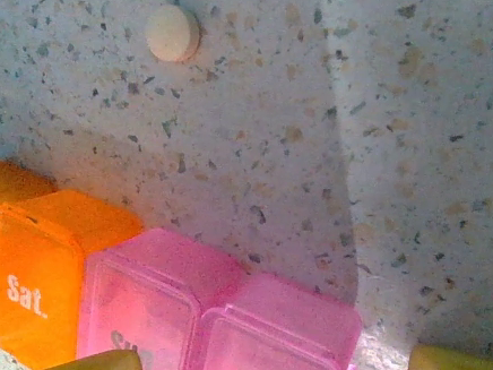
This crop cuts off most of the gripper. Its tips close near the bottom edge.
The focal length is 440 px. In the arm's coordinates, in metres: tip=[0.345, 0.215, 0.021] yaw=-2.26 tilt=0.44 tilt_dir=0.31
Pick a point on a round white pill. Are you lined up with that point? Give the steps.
Round white pill: pixel (172, 27)
Going straight down, the gripper lands at: (272, 369)
Error right in the image ≈ -0.024 m
Error up in the image ≈ 0.070 m
Image right, in the arm's axes = (cos(yaw), sin(yaw)) = (cos(-2.26), sin(-2.26)) = (-0.636, -0.772)
Image up, in the arm's axes = (-sin(yaw), cos(yaw)) = (0.772, -0.636)
Move = error right × image right + error up × image up = -0.024 × (-0.636, -0.772) + 0.070 × (0.772, -0.636) = (0.069, -0.026) m
Goal = tip + move = (0.345, 0.215) + (0.069, -0.026) = (0.414, 0.189) m
Length of the move = √(0.069² + (-0.026)²) = 0.074 m
Lined up (within 0.02 m)? 0.074 ≥ 0.02, so no
